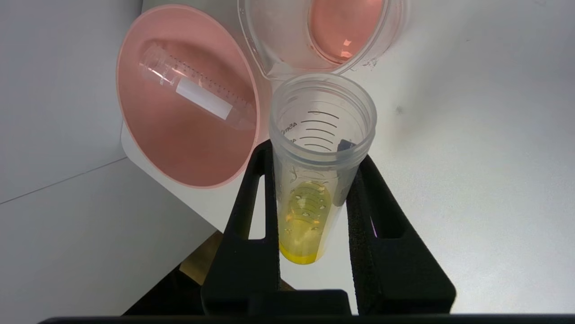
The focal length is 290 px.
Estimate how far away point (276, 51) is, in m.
0.182
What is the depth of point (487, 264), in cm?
25.2
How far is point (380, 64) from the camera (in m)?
0.235
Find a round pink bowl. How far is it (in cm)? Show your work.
Location: (196, 149)
Opposite edges: (134, 140), (241, 51)
Apparent span = sqrt((241 - 134)^2 + (140 - 51)^2) = 139 px
Physical span ≈ 13.2 cm
Distance = focal length * physical span / apparent span = 290 * 13.2 / 139 = 27.5 cm
